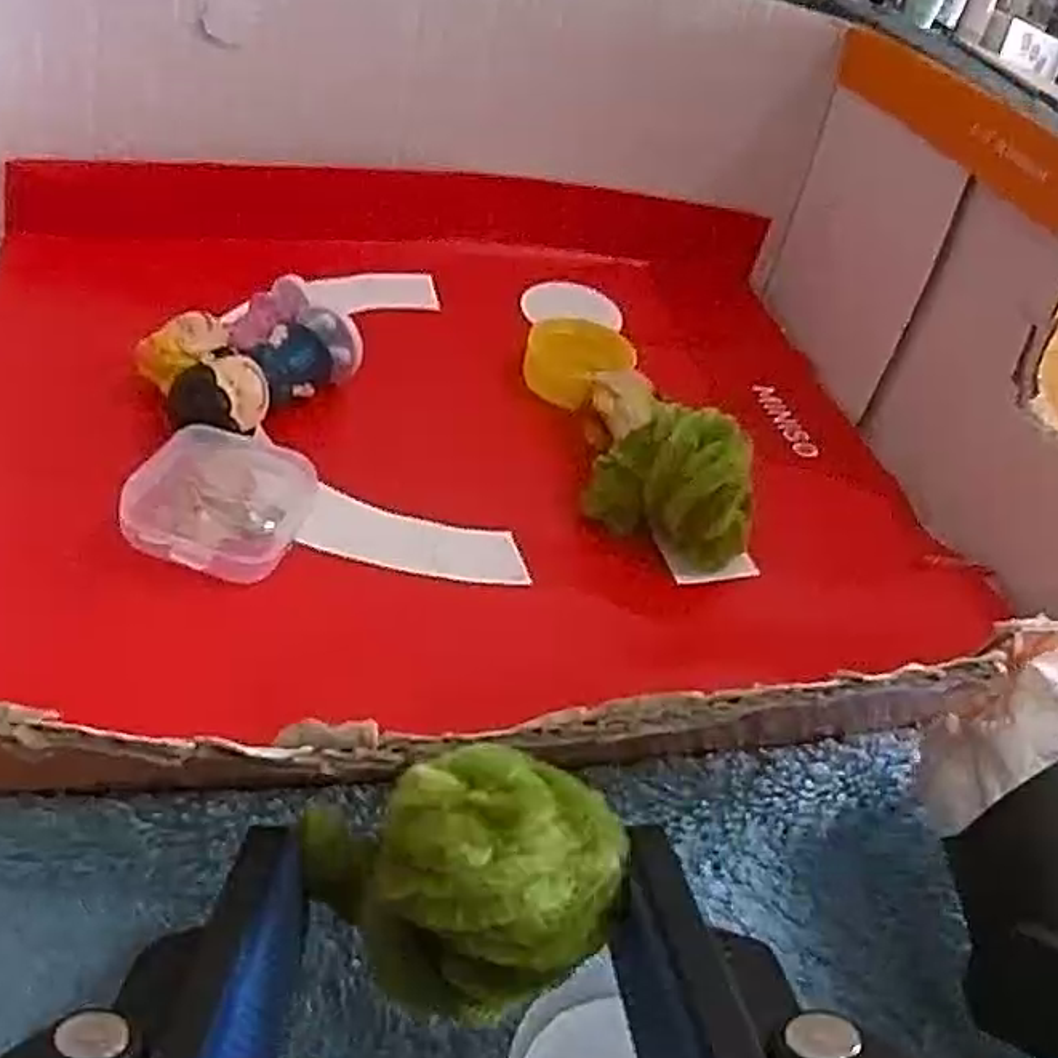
Prompt: How far should the jaws open to grab the green fuzzy toy at (484, 892)? Use a full sentence.
Response: A gripper closing on the green fuzzy toy at (484, 892) needs an opening of about 3.2 centimeters.

Prompt: Between the green fuzzy toy at (484, 892) and the cardboard box, what's closest to the camera? Use a full sentence.
Response: Between the green fuzzy toy at (484, 892) and the cardboard box, the one closer to the camera is the green fuzzy toy.

Prompt: Between the cardboard box at (421, 76) and the green fuzzy toy at (484, 892), what's the distance? Use a full sentence.
Response: The green fuzzy toy at (484, 892) lies at a distance from the cardboard box at (421, 76) of about 25.4 centimeters.

